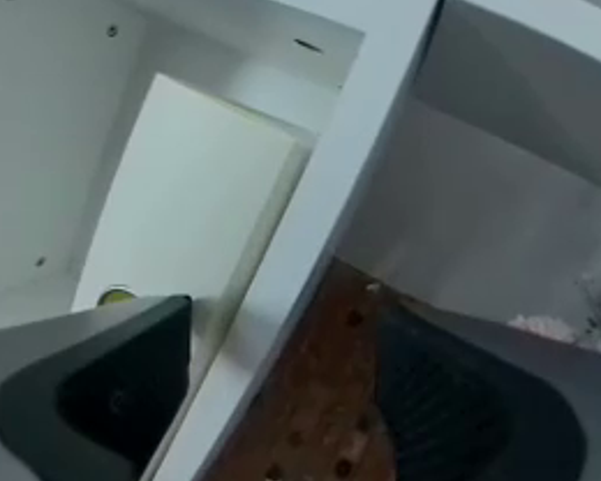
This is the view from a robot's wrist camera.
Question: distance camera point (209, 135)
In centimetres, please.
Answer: around 10.0 centimetres

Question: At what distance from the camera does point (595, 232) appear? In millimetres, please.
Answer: around 427 millimetres

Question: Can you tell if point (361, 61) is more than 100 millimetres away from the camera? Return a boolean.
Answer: false

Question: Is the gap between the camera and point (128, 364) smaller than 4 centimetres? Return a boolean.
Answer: false

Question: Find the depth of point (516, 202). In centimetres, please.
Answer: around 47.0 centimetres

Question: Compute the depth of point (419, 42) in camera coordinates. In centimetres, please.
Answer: around 8.3 centimetres

